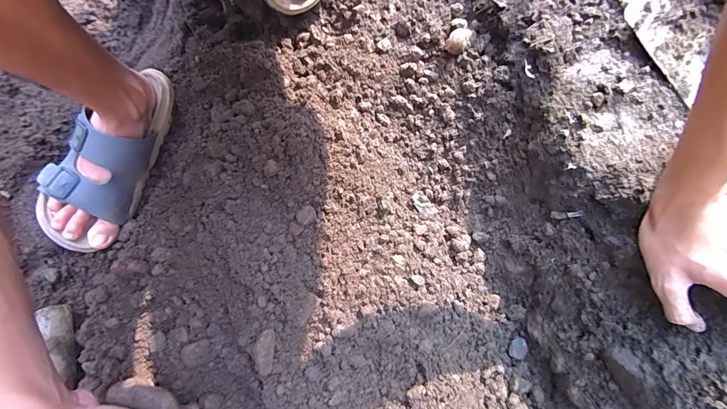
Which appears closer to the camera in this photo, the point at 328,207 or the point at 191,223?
the point at 328,207

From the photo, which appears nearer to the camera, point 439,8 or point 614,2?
point 614,2

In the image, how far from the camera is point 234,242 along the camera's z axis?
32.9 centimetres

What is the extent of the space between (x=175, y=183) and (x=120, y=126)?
3.59 inches

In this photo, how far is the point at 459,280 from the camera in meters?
0.40

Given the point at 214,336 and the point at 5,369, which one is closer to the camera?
the point at 5,369

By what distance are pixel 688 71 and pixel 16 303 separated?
67.0cm

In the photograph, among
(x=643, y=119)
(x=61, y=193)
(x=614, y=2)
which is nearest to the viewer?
(x=643, y=119)

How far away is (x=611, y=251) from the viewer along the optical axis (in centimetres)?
34.3

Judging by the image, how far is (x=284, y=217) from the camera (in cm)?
34.3

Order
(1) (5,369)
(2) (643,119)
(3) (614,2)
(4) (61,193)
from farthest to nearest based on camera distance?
(4) (61,193) → (3) (614,2) → (2) (643,119) → (1) (5,369)

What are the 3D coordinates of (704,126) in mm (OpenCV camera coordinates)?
(247, -56, 231)

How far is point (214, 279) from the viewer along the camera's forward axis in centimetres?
35.5

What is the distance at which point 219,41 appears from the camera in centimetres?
40.9

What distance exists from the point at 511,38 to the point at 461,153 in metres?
0.15

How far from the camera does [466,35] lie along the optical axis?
1.356 feet

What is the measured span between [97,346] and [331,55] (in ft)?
1.48

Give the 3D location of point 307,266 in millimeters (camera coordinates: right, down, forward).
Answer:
(-59, 64, 335)

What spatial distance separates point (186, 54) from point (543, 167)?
49.0cm

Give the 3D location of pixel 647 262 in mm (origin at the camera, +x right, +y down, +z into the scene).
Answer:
(276, 57, 310)

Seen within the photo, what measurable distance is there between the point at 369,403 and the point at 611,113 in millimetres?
408

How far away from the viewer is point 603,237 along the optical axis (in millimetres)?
348

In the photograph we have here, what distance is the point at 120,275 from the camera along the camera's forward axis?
389 mm
